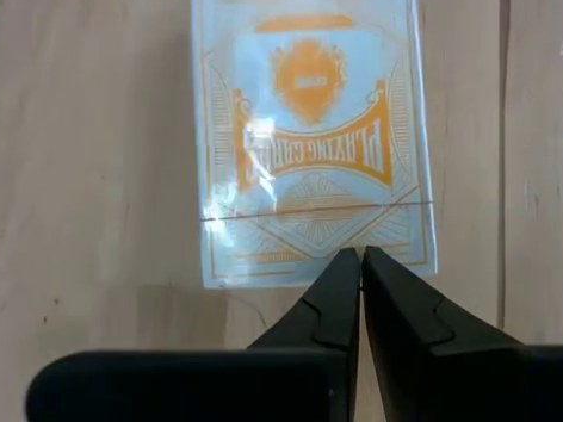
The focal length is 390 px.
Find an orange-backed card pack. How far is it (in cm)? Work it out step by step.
Location: (315, 177)
Endpoints: (196, 141), (425, 131)
Size in pixels = sqrt((425 - 196)**2 + (141 - 131)**2) = 229 px
Real size ~ 6.6 cm
Depth = focal length * real size / size in pixels = 390 * 6.6 / 229 = 11.2 cm
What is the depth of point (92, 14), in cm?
12.6
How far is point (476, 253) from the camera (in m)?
0.127
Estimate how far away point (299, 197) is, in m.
0.112
